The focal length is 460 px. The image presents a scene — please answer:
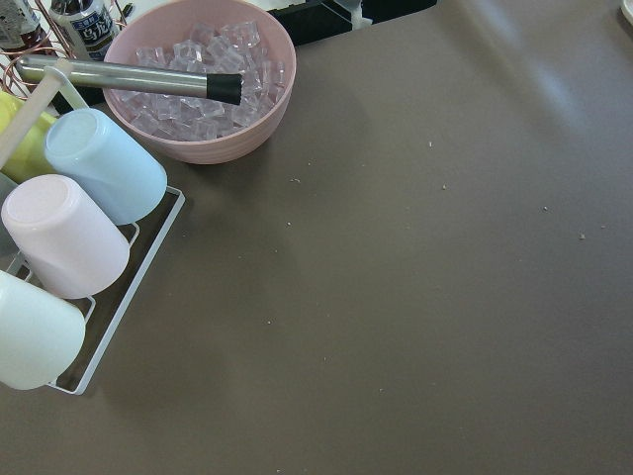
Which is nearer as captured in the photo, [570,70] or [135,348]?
[135,348]

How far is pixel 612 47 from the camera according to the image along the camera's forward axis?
614 mm

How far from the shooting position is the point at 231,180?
531 millimetres

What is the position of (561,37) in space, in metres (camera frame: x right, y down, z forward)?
(0.331, -0.275, 0.621)

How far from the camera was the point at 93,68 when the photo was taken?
16.86 inches

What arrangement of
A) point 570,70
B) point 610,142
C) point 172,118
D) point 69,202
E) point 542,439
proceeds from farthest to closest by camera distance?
1. point 570,70
2. point 610,142
3. point 172,118
4. point 542,439
5. point 69,202

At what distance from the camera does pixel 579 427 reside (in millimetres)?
424

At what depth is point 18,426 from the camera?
42.5 cm

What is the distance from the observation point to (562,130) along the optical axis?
0.560 metres

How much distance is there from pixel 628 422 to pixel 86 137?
537mm

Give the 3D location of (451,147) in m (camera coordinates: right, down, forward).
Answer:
(0.160, -0.110, 0.549)

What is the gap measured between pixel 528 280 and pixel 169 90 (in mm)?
416

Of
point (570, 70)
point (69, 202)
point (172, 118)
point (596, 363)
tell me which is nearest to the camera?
point (69, 202)

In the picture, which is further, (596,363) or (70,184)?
(596,363)

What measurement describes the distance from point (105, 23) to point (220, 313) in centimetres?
38.6

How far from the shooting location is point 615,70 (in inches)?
23.55

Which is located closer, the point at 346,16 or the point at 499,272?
the point at 499,272

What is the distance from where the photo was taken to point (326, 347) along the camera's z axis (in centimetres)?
45.4

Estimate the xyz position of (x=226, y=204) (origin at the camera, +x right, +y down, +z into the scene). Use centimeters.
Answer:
(-10.1, -4.0, 51.8)

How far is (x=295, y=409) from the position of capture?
43.1 cm

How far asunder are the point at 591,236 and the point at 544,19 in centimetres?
33.0

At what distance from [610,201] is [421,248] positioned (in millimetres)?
227

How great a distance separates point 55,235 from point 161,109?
0.712 feet
